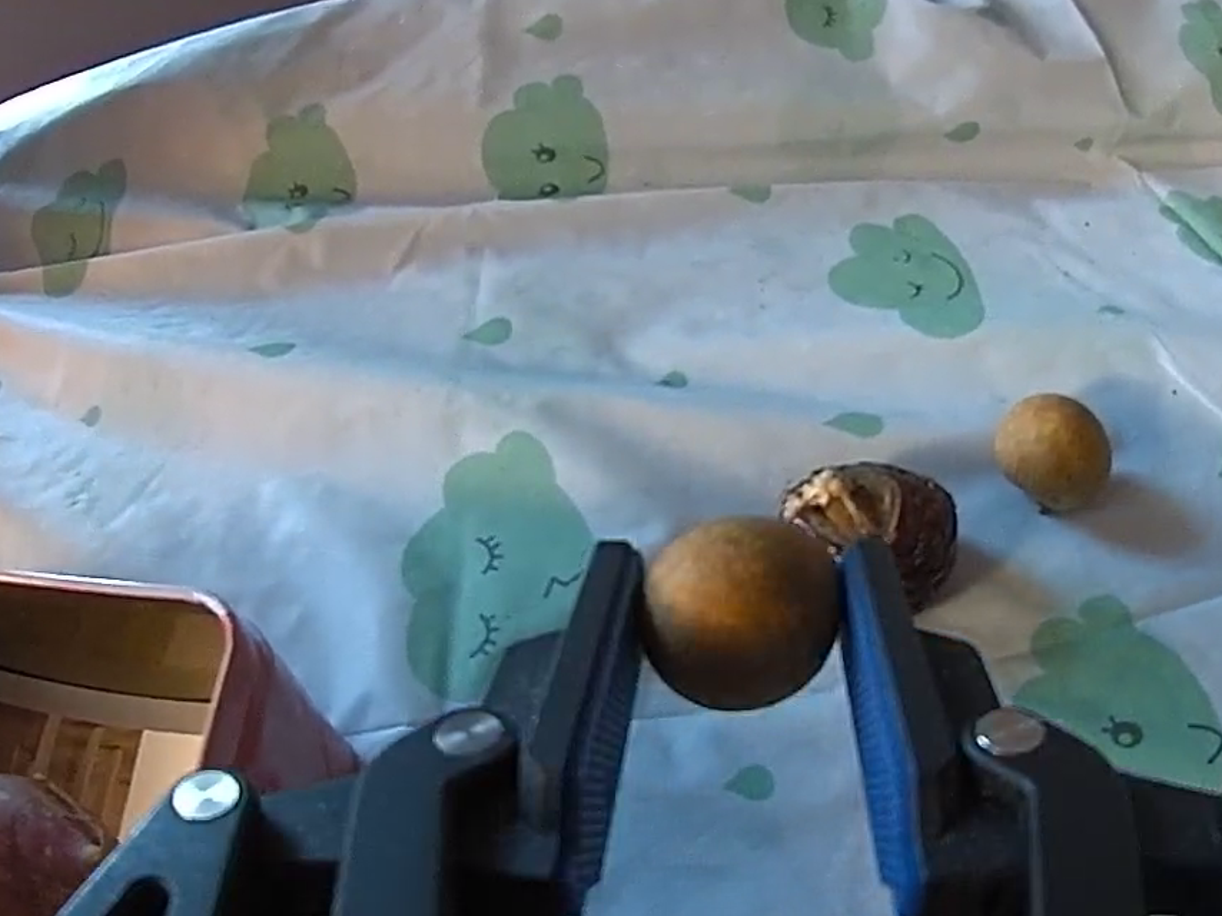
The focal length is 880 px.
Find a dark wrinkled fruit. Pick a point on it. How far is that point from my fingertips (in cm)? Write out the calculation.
Where the fingertips would meet: pixel (738, 575), depth ~ 13.1 cm
Dark wrinkled fruit: pixel (854, 501), depth ~ 16.4 cm
Forward = object depth - fingertip depth = 16.4 - 13.1 = 3.3 cm
Right of the fingertips ~ 2.2 cm
Down from the fingertips ~ -0.5 cm
Total distance = sqrt(forward**2 + right**2 + down**2) = sqrt(3.3**2 + 2.2**2 + (-0.5)**2) = 4.0 cm
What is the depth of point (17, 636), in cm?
12.5
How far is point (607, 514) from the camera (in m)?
0.18
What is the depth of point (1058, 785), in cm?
6.9
